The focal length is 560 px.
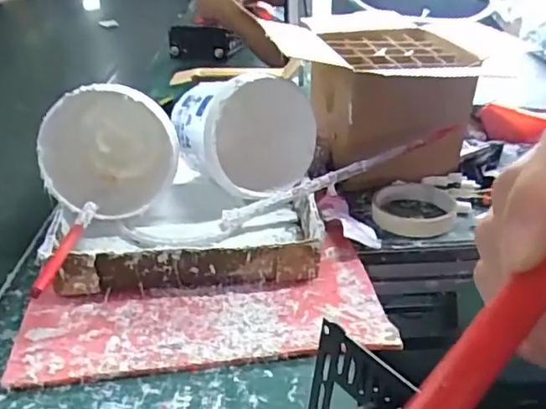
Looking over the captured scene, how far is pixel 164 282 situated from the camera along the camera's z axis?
18.14 inches

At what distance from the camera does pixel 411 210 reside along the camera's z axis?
1.960 feet

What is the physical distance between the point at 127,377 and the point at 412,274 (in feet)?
0.974

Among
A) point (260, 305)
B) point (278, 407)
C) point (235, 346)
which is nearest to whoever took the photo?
point (278, 407)

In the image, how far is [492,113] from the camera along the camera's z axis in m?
0.708

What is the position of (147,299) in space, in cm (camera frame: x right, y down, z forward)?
(-10.2, 7.7, 45.2)

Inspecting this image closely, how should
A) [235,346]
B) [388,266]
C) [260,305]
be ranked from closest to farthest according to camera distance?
[235,346] < [260,305] < [388,266]

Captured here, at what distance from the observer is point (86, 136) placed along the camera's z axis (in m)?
0.612

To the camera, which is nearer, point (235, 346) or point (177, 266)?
point (235, 346)

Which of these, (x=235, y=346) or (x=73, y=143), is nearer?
(x=235, y=346)

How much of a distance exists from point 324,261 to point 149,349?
181 mm

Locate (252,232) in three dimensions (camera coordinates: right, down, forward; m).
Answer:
(-0.020, 0.027, 0.542)

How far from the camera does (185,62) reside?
1.257m

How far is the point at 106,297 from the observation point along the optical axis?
1.483ft

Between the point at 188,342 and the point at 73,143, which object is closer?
the point at 188,342

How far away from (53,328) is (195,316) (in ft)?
0.347

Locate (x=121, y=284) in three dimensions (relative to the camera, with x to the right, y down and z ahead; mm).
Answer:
(-124, 65, 455)

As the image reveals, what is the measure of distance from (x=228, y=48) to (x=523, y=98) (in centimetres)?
68.0

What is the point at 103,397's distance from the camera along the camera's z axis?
14.46 inches

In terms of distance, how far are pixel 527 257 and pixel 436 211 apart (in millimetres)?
487

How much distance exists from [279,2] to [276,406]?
3.988 ft

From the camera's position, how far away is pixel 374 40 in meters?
0.669

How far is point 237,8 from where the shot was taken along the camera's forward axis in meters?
1.173
